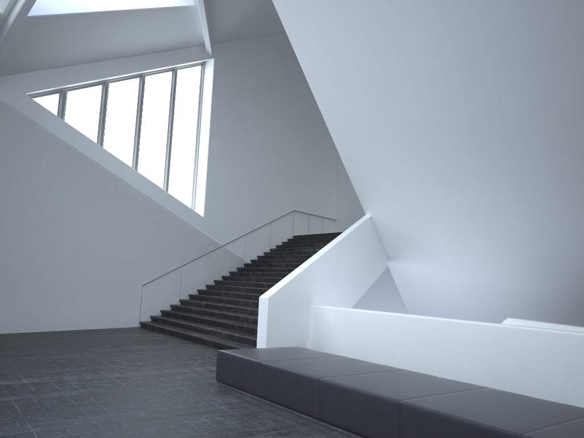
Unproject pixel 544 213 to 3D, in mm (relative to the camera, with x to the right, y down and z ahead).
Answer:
(4972, -113, 9986)

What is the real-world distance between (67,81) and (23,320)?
6.49 m

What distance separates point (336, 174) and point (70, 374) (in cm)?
1842

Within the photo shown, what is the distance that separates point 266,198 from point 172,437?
621 inches

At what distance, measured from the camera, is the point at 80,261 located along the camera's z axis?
14122 mm

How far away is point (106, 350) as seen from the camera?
1057 centimetres

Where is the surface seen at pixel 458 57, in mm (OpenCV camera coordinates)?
(2823, -2750, 8619)

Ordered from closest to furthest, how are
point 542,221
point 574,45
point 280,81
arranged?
point 574,45
point 542,221
point 280,81

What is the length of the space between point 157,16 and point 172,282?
8.20 metres

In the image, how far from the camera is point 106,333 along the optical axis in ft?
44.0

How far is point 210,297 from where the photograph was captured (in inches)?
624

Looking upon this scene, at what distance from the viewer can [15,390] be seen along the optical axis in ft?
22.1

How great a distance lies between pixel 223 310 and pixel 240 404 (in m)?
8.07

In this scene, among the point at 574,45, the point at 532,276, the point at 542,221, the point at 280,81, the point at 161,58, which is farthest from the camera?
the point at 280,81

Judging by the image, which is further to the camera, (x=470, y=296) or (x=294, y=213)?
(x=294, y=213)

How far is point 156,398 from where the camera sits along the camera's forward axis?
6.67 metres

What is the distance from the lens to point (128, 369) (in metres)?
8.55

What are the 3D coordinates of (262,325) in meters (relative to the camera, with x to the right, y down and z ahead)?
(-0.60, 2.14, 10.19)

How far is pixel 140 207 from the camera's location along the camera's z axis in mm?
15743

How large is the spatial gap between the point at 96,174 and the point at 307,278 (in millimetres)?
7174

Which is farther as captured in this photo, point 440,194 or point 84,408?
point 440,194

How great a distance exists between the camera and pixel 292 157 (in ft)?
72.5

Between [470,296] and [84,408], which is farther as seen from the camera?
[470,296]
